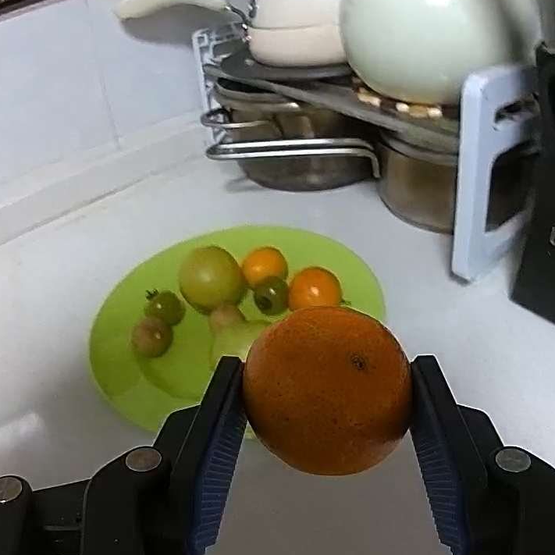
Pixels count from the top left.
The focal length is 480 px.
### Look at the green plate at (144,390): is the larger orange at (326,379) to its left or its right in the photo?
Right.

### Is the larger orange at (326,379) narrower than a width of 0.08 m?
Yes.

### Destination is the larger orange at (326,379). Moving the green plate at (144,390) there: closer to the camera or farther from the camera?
Closer.

